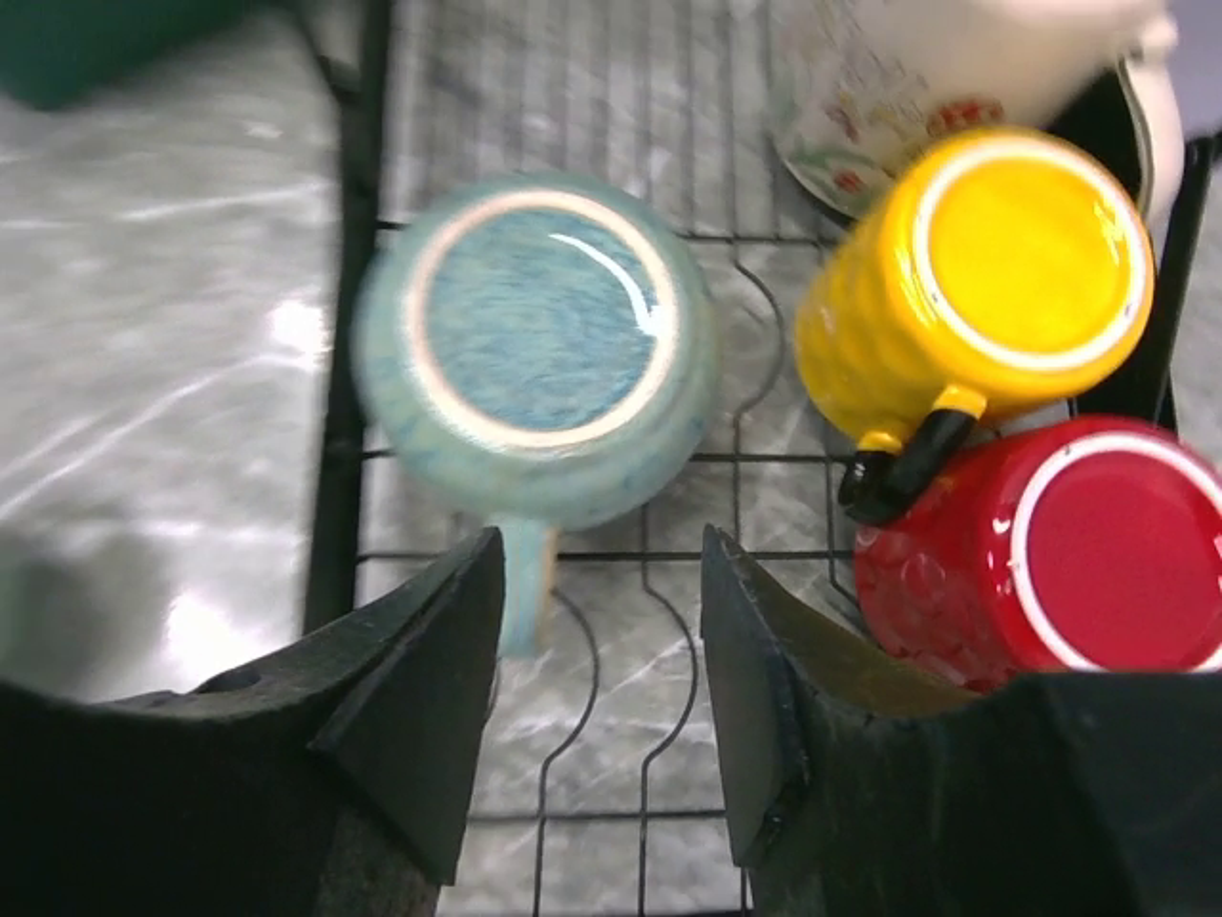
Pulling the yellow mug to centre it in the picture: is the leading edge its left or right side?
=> left
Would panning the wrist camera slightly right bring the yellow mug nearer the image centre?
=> yes
